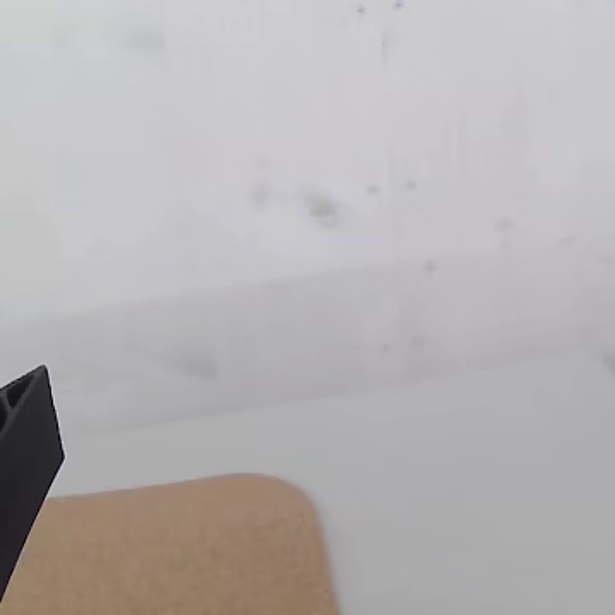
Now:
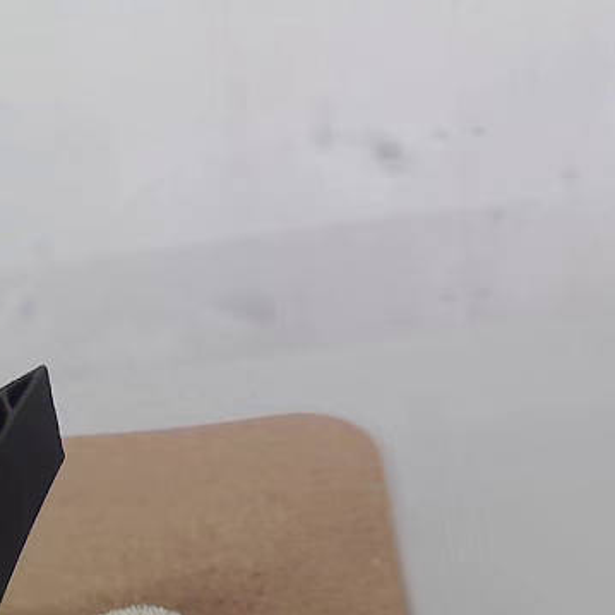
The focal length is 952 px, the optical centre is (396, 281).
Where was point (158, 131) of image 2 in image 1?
[97, 193]
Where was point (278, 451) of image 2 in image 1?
[220, 511]
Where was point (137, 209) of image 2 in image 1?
[80, 270]
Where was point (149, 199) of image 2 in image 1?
[91, 259]
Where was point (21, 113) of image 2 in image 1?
out of view
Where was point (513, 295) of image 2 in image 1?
[447, 343]
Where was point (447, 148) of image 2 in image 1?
[379, 202]
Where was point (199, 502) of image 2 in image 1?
[148, 561]
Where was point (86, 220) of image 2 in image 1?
[31, 280]
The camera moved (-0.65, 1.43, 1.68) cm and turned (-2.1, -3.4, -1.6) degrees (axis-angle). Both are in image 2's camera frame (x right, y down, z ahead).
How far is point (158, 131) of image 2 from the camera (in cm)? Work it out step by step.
Same point in image 1: (97, 193)
Lens distortion: too large to triangulate
Depth by eye ≈ 68.3 cm
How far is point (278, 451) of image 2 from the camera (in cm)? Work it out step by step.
Same point in image 1: (220, 511)
Lens distortion: too large to triangulate
Depth by eye ≈ 43.2 cm
